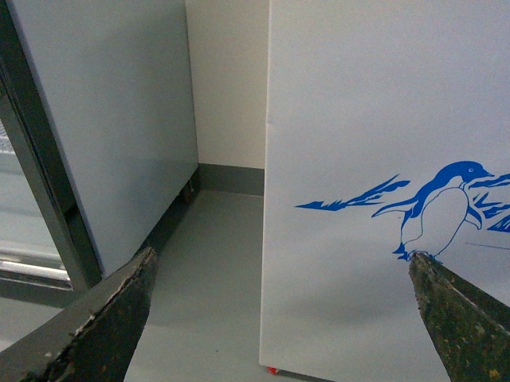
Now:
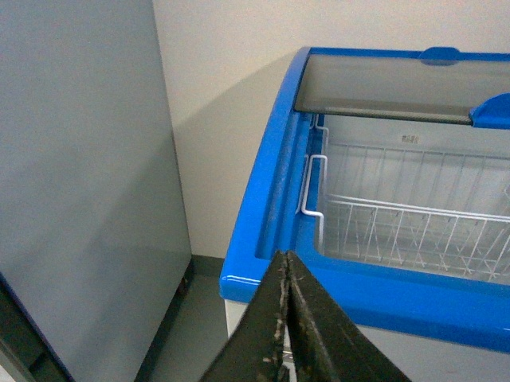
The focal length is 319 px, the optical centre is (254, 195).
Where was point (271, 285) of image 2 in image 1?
on the gripper
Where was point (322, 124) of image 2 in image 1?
hidden
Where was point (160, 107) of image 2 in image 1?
[186, 85]
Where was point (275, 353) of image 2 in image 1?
on the gripper
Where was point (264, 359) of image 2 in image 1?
on the gripper
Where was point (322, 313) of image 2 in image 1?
on the gripper
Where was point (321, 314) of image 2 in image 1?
on the gripper
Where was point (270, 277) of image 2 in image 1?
on the gripper
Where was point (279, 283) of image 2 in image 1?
on the gripper
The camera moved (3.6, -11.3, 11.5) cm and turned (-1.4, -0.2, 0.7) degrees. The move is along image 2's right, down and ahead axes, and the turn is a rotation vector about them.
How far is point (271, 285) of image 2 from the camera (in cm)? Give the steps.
Same point in image 1: it moves with the camera, so can't triangulate
Depth: about 8.1 cm
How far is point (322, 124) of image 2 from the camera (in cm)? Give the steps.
Same point in image 1: hidden, so can't triangulate
Depth: about 52.4 cm
